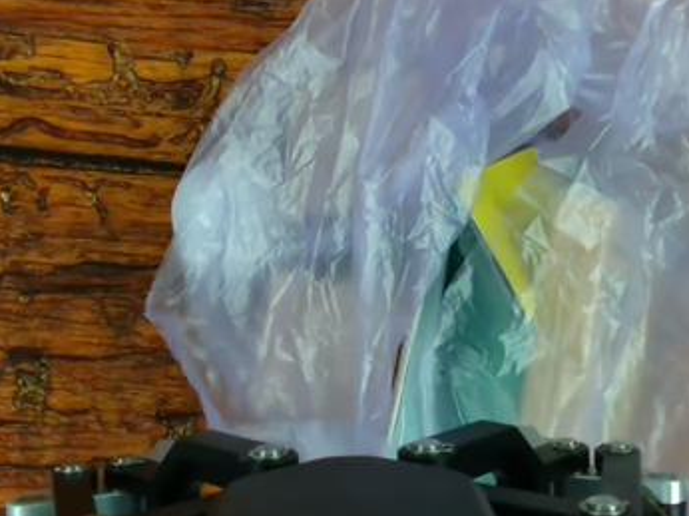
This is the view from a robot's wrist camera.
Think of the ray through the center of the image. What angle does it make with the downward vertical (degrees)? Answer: 4
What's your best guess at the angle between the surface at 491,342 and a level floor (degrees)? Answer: 42
